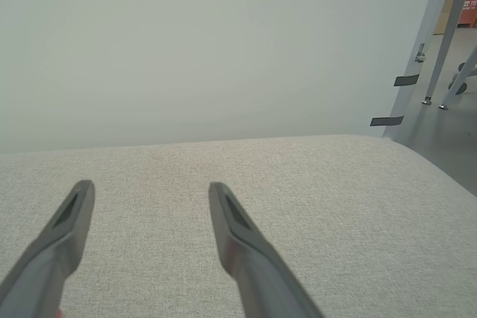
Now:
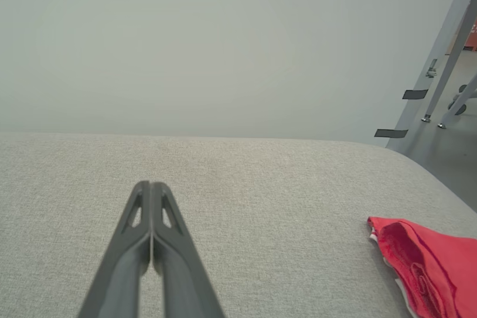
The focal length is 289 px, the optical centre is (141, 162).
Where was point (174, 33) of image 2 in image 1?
[160, 42]
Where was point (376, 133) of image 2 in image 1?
[372, 122]
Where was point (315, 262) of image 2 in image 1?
[308, 260]
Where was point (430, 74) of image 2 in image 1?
[419, 58]
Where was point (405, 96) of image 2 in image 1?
[397, 83]
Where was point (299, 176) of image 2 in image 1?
[291, 174]
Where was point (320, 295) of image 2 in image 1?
[313, 293]
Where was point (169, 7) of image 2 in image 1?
[152, 19]
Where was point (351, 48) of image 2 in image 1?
[337, 41]
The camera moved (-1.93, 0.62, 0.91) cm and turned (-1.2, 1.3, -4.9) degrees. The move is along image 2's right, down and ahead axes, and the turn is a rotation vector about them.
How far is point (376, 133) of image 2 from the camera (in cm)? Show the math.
Match in image 1: (372, 122)
Lens distortion: too large to triangulate
Estimated depth ~ 64.8 cm
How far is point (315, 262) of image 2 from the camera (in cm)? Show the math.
Match in image 1: (308, 260)
Lens distortion: small
Without the rotation = (308, 260) rotated by (1.2, -1.3, 4.9) degrees = (290, 265)
Shift in x = 290 - 315 = -25 px
Pixels from centre = 290 - 141 = 149 px
Depth = (focal length * move right - pixels from centre * move ahead) / shift = (289 * (-1.93) - 149 * 0.91) / (-25) = (-557.77 - 135.59) / (-25) = -693.36 / (-25) = 27.7 cm
